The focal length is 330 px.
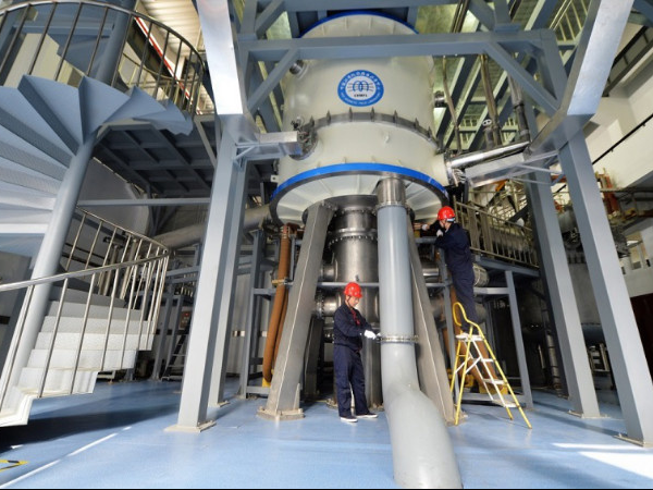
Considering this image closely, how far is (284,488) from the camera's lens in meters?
1.62

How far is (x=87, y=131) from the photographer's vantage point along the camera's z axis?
452 cm

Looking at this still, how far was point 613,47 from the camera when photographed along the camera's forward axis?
7.82 feet

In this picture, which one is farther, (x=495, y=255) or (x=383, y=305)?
(x=495, y=255)

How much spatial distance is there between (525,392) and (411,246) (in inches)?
87.8

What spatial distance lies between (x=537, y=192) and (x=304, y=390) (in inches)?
160

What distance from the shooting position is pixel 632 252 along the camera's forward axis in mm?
9953

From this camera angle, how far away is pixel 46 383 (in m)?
2.74

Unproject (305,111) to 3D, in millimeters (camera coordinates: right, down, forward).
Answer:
(-276, -1770, 4340)

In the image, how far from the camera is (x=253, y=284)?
203 inches

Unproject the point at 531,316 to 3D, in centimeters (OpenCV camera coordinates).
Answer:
(415, 144, 649)

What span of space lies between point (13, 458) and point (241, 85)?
308cm

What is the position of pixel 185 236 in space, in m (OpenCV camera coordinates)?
(-3.42, -0.20, 8.01)

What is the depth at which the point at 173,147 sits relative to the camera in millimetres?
6896

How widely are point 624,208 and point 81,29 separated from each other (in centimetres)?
1272

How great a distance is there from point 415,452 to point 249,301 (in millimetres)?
3514

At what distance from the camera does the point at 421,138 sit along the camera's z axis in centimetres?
417

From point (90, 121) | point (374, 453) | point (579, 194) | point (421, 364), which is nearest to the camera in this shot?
point (374, 453)

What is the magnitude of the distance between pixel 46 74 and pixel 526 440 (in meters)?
10.8

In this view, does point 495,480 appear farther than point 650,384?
No

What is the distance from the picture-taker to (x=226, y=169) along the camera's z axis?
336cm

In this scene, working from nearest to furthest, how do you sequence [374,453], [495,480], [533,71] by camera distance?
[495,480]
[374,453]
[533,71]

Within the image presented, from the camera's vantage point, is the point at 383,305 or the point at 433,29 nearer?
the point at 383,305
